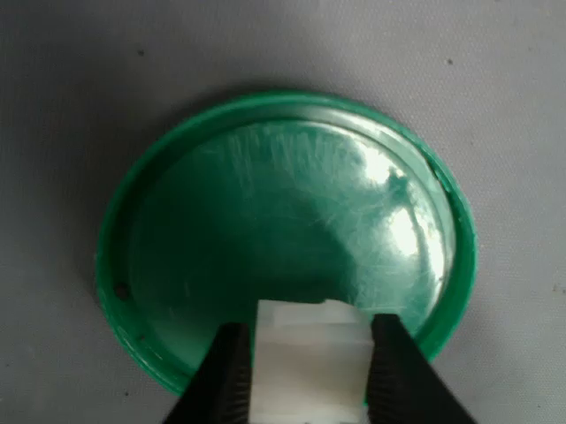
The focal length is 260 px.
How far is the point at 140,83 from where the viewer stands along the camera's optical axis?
10.0 centimetres

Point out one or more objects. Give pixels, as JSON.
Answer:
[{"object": "green lid", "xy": [176, 230]}, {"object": "white terminal", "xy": [309, 357]}]

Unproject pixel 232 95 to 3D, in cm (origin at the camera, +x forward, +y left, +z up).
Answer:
(10.4, 2.6, 6.0)

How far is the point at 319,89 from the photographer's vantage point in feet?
0.348

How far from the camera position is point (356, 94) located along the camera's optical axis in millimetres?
107

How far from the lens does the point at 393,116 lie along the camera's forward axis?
0.108 m

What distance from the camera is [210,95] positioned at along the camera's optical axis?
103mm

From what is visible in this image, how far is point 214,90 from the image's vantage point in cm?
10.3

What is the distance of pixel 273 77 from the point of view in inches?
4.13

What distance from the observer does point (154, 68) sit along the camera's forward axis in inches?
3.95
